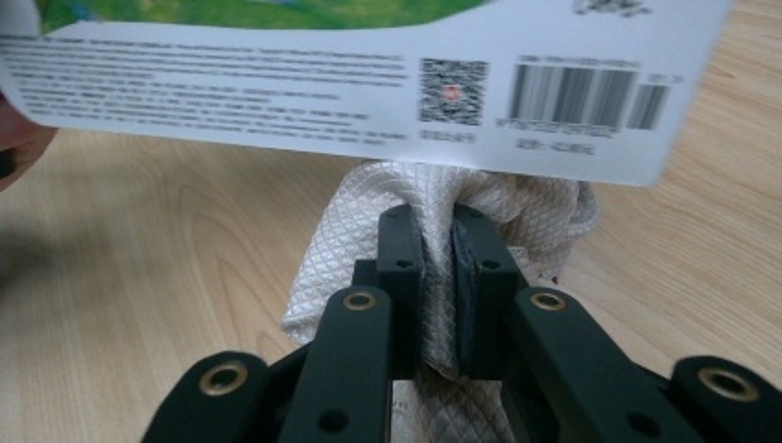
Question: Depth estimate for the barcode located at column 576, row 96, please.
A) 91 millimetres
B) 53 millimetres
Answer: A

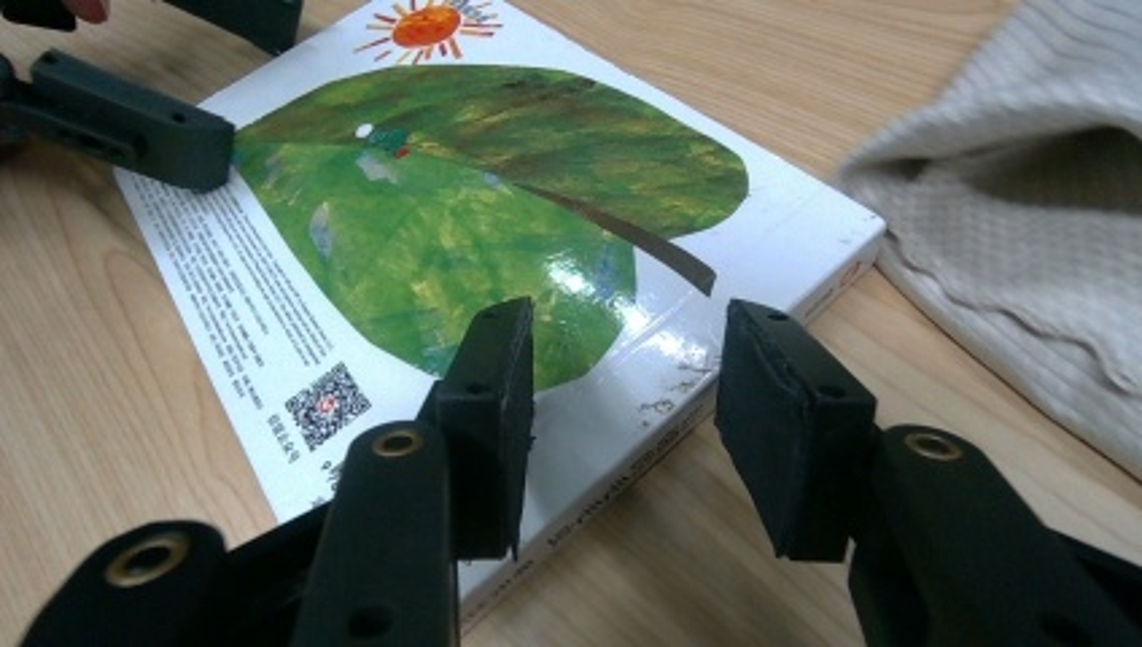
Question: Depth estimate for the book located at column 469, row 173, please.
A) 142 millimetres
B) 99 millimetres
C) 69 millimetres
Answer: A

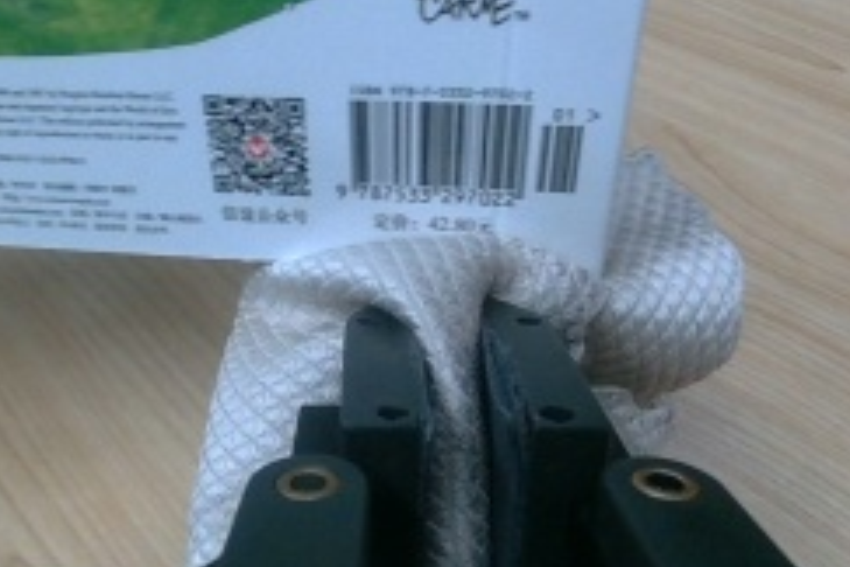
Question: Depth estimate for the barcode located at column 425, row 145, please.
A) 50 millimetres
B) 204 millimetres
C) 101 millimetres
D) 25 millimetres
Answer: C

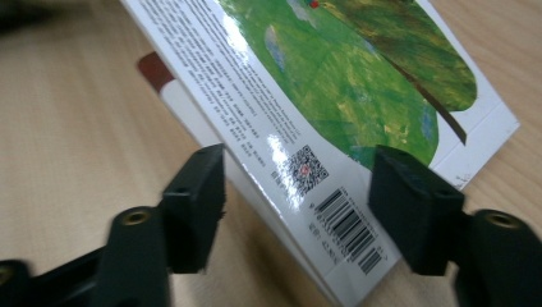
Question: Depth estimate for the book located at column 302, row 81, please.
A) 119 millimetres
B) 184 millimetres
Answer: A

